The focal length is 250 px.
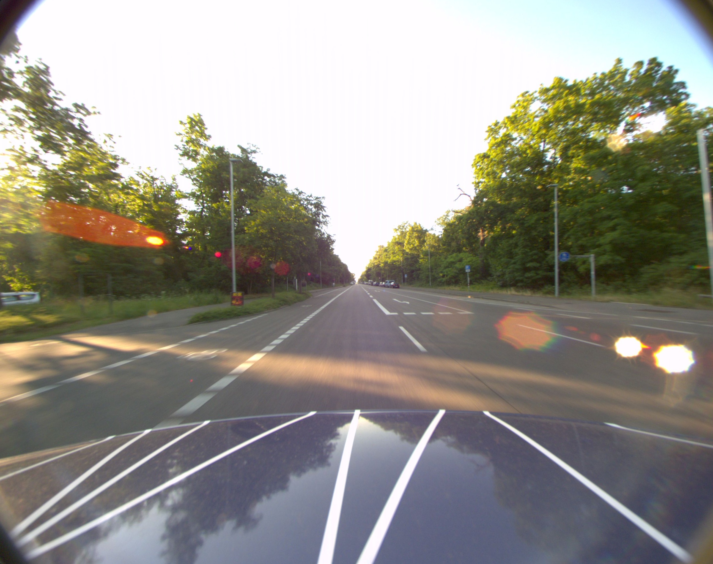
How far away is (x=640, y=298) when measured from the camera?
1393cm

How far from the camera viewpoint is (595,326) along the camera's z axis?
876 cm

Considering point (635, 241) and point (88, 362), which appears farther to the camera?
point (635, 241)

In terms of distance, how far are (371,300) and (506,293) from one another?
48.2ft

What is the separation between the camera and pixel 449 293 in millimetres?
31238

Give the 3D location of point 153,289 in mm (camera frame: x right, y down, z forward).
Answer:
(-18881, 415, 23172)

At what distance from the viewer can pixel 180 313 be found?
15074 millimetres

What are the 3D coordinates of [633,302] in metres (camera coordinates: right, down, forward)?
(15.18, 0.99, 13.81)

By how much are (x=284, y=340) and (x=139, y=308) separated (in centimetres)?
1182

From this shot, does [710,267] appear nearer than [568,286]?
Yes

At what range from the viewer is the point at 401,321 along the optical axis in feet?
33.3

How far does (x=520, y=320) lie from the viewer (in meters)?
10.3

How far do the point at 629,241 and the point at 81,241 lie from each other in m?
47.0

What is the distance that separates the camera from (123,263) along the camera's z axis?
21.9 meters

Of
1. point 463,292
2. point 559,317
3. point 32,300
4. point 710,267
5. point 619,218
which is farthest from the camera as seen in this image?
point 463,292

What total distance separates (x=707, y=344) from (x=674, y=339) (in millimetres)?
610

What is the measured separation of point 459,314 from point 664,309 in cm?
992

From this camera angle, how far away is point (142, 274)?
2268 centimetres

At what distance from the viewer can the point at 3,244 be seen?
13926 millimetres

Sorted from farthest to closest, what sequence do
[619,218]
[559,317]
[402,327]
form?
[619,218], [559,317], [402,327]

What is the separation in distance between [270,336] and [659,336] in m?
11.6

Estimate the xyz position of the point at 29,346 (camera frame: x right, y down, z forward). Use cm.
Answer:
(-1105, 206, 842)

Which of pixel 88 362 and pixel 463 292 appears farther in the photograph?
pixel 463 292
